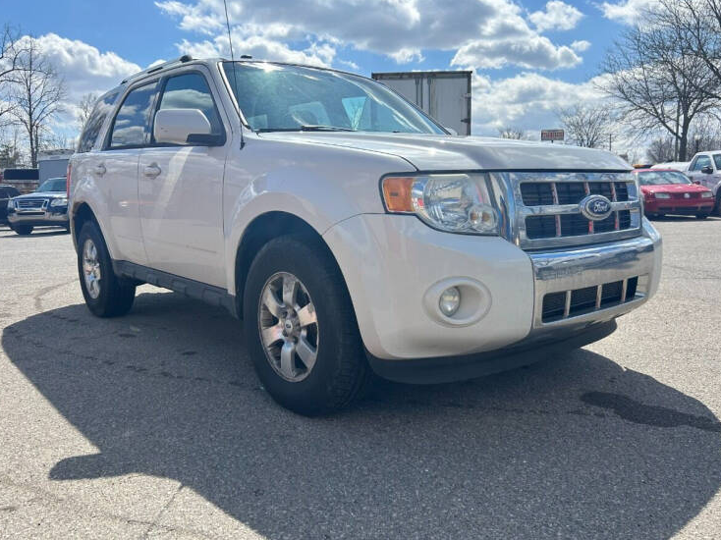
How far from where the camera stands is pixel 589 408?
323 centimetres

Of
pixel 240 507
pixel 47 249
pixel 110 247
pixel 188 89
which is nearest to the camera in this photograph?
pixel 240 507

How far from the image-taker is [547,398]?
3.38 meters

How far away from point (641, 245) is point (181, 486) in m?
2.43

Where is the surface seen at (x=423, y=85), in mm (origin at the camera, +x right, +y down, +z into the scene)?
(1196, -3481, 12123)

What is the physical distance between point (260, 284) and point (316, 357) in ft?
1.75

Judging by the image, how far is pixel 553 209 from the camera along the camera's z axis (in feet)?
9.45

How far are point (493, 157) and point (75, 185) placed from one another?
14.0 ft

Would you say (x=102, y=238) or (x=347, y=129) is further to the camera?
(x=102, y=238)

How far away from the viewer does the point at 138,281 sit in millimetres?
5212

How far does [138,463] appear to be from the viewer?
8.80 feet

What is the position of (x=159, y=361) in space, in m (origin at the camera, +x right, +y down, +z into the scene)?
(-1.33, 0.61, 4.21)

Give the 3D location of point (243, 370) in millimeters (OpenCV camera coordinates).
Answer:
(-732, 627, 3978)

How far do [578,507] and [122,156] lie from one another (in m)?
3.95

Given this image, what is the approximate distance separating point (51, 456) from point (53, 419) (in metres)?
0.49

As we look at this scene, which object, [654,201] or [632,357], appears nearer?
[632,357]

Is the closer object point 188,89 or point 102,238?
point 188,89

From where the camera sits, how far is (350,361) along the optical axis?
2855mm

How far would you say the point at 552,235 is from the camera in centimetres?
286

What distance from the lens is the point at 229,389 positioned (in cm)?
362

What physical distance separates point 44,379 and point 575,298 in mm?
3095

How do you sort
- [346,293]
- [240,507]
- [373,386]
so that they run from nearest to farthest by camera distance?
[240,507]
[346,293]
[373,386]

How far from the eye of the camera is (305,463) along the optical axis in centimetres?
267
